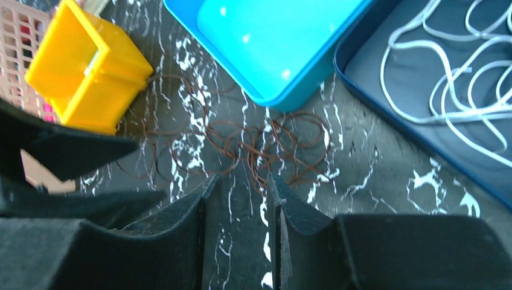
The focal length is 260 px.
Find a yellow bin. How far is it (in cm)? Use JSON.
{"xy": [82, 87], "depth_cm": 30.6}
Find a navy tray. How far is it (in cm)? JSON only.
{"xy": [415, 72], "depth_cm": 22.2}
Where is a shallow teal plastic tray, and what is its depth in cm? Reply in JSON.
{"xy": [269, 38], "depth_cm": 28.4}
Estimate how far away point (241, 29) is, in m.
0.300
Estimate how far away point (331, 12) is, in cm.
25.5
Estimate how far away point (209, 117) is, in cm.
32.0
